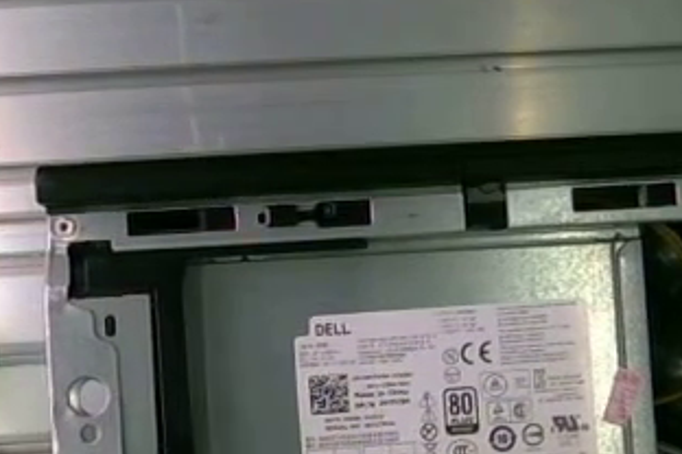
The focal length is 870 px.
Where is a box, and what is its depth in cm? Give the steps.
Location: (401, 415)
Edge pixels: (194, 411), (612, 378)
Size in the image = sqrt((612 - 194)^2 + (411 - 378)^2) = 419 px
Actual size ≈ 10.9 cm
Depth = focal length * actual size / size in the image = 870 * 10.9 / 419 = 22.6 cm
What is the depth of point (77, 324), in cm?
20.9
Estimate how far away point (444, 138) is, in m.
0.388
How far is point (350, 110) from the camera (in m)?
0.387
